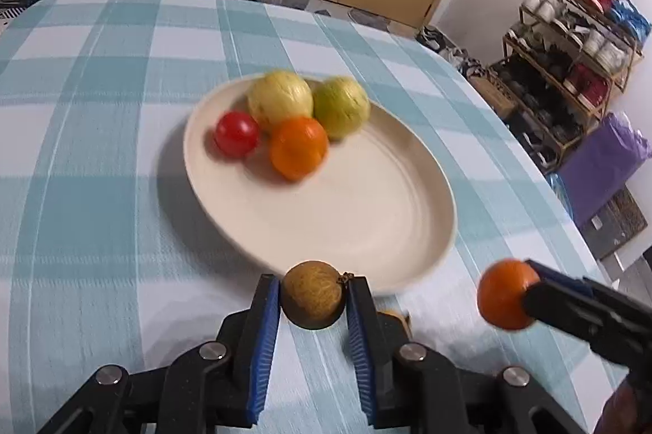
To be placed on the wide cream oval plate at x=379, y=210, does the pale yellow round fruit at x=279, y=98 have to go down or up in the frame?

Down.

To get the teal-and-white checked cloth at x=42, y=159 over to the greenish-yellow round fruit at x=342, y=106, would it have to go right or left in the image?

Right.

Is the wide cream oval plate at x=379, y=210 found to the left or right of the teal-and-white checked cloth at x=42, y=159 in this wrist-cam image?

Right.

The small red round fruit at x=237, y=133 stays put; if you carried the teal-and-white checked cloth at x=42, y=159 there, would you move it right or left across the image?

Right.

